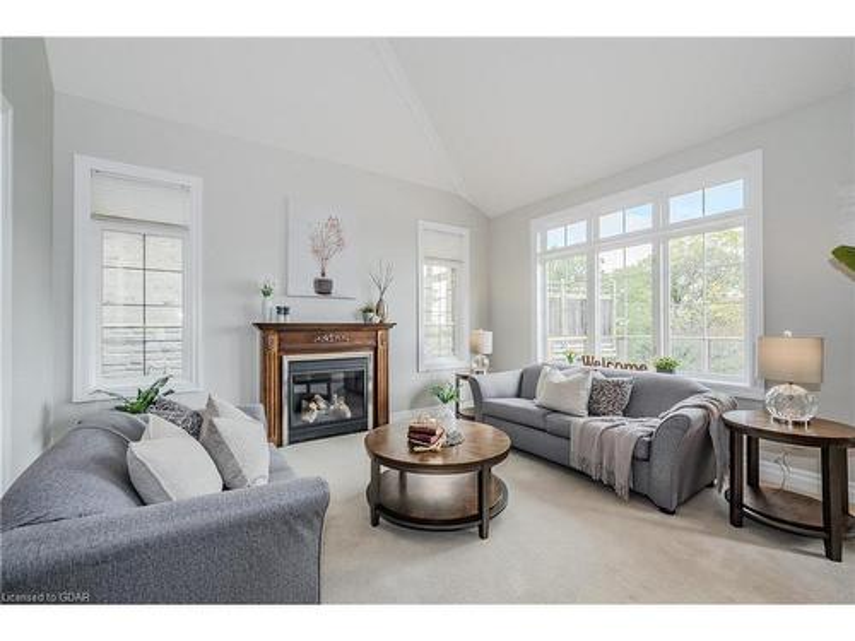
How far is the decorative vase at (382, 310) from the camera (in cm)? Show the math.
Opposite edges: (381, 298), (381, 323)
Physical size ≈ 29.9 cm
Apparent size = 323 - 298 = 25 px
Focal length ≈ 390 px
Depth = focal length × physical size / apparent size = 390 × 29.9 / 25 = 466.4 cm
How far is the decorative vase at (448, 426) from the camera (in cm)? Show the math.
Opposite edges: (444, 403), (454, 445)
Physical size ≈ 30.1 cm
Apparent size = √((454 - 444)² + (445 - 403)²) = 43 px
Depth = focal length × physical size / apparent size = 390 × 30.1 / 43 = 273.0 cm
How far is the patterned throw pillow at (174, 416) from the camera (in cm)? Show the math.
Opposite edges: (155, 401), (201, 426)
Physical size ≈ 25.9 cm
Apparent size = √((201 - 155)² + (426 - 401)²) = 52 px
Depth = focal length × physical size / apparent size = 390 × 25.9 / 52 = 194.2 cm
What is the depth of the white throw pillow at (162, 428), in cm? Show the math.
Opposite edges: (140, 438), (189, 434)
Physical size ≈ 20.4 cm
Apparent size = √((189 - 140)² + (438 - 434)²) = 49 px
Depth = focal length × physical size / apparent size = 390 × 20.4 / 49 = 162.4 cm
